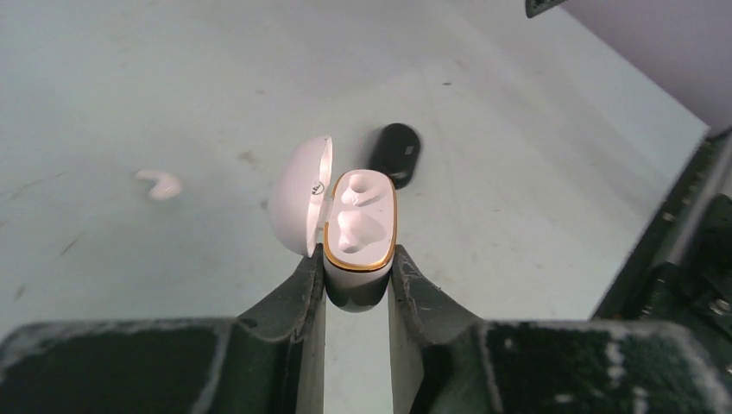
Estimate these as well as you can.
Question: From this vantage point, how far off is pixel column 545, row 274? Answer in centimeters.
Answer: 31.0 centimeters

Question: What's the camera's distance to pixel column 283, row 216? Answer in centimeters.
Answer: 10.7 centimeters

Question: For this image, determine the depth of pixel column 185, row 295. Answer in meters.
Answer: 0.220 meters

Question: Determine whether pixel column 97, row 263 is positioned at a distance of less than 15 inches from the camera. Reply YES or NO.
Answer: YES

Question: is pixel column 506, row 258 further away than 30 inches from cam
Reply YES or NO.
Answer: NO

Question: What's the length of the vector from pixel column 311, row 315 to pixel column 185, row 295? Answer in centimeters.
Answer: 17.0 centimeters

